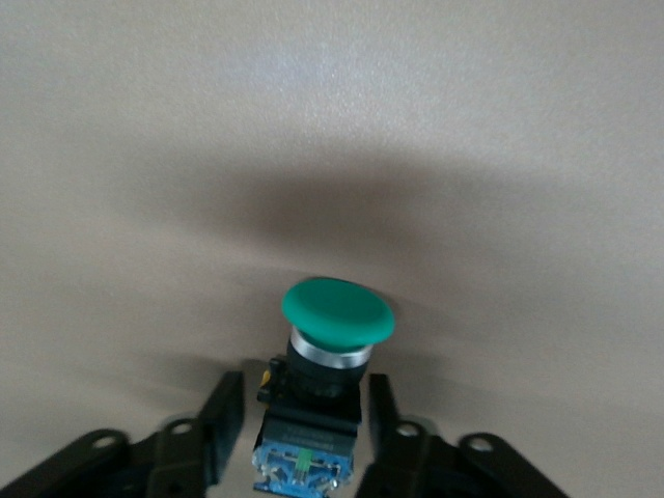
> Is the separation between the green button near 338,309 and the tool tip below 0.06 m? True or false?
True
